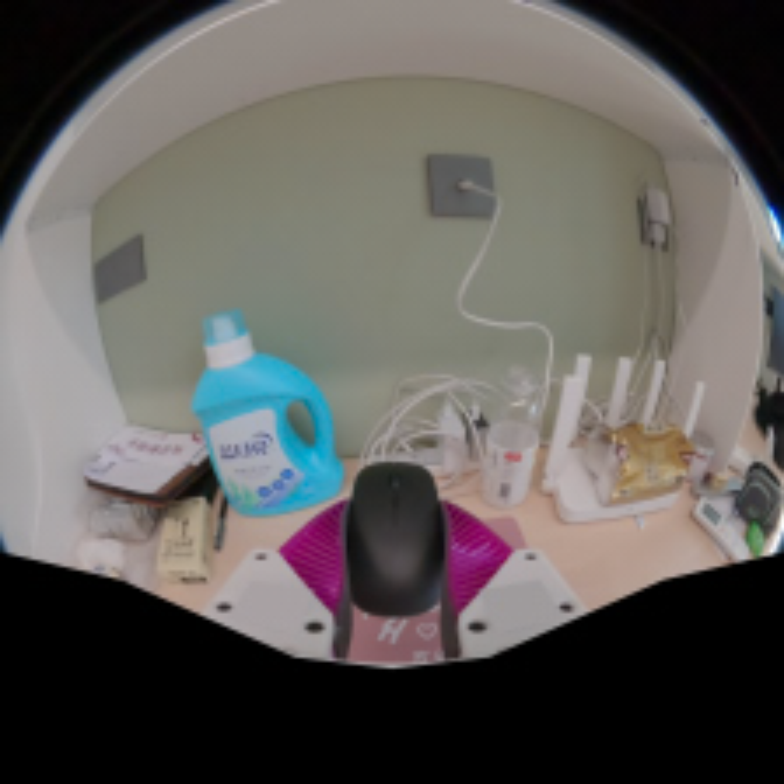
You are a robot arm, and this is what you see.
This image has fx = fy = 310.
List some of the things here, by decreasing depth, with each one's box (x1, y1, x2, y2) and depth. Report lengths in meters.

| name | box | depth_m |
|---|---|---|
| white cable | [360, 374, 500, 466] | 0.390 |
| white wifi router | [542, 357, 704, 522] | 0.368 |
| clear plastic cup | [483, 420, 539, 508] | 0.326 |
| brown notebook | [88, 458, 210, 508] | 0.323 |
| gray wall socket | [427, 154, 494, 217] | 0.314 |
| blue detergent bottle | [192, 312, 343, 518] | 0.312 |
| beige small box | [158, 497, 214, 584] | 0.289 |
| pink card | [350, 518, 525, 665] | 0.223 |

